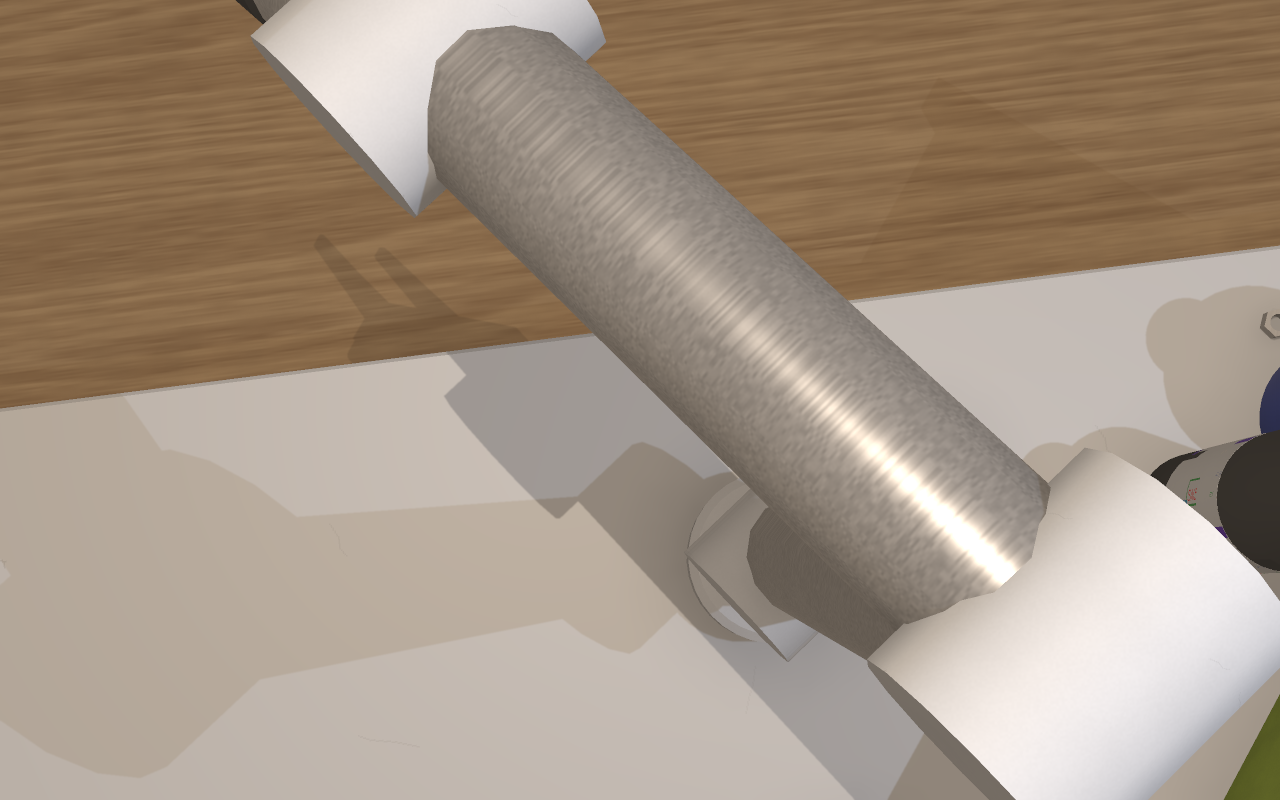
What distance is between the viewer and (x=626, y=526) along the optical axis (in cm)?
83.5

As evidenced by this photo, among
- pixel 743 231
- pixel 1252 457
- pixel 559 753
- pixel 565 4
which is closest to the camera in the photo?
pixel 743 231

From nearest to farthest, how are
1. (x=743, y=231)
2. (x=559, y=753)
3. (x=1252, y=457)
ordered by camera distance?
1. (x=743, y=231)
2. (x=1252, y=457)
3. (x=559, y=753)

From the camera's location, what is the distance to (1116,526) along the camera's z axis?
34.7 cm

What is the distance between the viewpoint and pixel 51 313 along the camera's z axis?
5.282 feet

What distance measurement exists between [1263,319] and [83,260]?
114.1cm

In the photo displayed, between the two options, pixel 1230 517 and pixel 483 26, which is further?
pixel 1230 517

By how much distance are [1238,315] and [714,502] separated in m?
0.281

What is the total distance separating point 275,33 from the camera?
0.417m

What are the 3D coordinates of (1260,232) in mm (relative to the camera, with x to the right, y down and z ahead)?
(591, -159, 1623)

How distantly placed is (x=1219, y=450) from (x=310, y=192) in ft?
3.489

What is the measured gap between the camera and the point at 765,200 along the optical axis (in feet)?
5.330

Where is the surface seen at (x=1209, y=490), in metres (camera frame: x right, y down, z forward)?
(0.245, 0.039, 0.733)

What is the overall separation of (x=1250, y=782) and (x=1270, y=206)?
95.4cm

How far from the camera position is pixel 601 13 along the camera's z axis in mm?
1645

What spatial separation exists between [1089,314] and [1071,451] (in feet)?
0.227

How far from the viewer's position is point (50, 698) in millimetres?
825

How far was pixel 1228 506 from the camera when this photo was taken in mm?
709

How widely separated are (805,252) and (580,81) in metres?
1.223

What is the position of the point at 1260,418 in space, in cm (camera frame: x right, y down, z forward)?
(30.6, 0.9, 84.1)

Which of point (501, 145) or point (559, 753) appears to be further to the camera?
point (559, 753)

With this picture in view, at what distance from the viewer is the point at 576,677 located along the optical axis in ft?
2.713

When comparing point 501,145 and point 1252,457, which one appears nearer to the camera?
point 501,145
